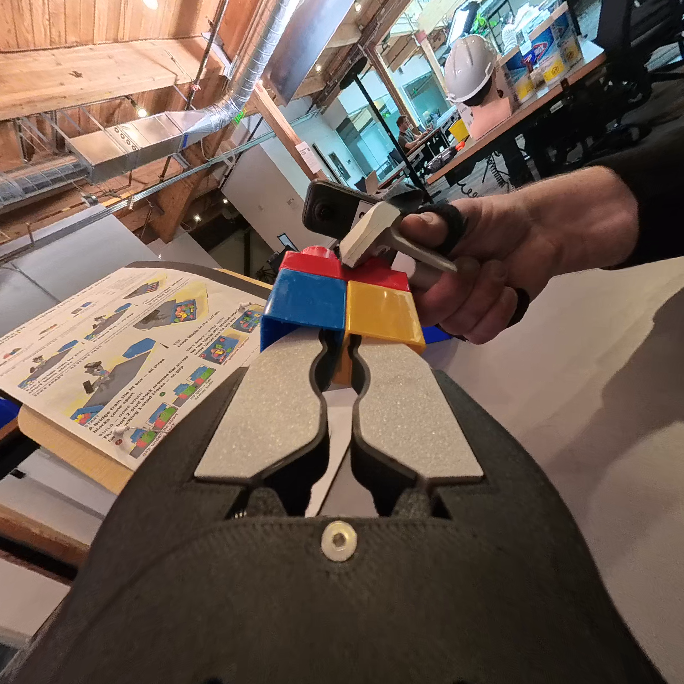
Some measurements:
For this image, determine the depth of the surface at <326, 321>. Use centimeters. 11.2 centimeters
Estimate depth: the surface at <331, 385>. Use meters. 0.545 meters
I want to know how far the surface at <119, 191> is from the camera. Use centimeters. 380.8 centimeters
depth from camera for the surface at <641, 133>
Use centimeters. 171.2 centimeters
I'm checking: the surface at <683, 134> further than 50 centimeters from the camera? no
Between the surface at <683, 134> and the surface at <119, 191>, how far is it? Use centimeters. 515.4 centimeters
